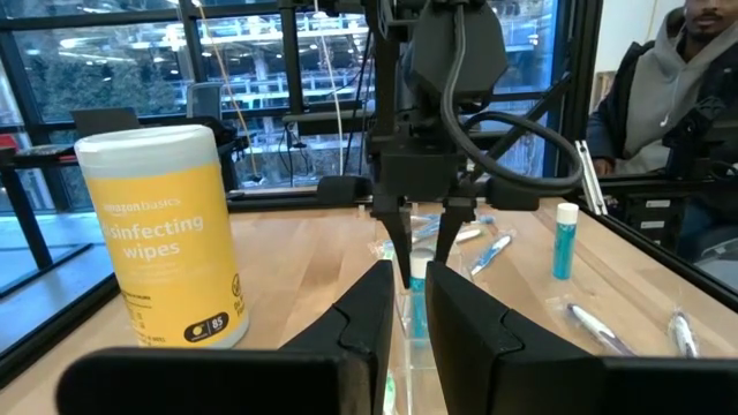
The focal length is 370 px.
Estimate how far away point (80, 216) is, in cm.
360.8
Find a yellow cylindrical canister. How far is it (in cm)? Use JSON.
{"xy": [150, 166], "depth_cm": 28.9}
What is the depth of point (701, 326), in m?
0.36
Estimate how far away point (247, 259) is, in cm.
56.6
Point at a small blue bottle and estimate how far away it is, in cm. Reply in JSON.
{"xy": [567, 212], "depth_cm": 44.0}
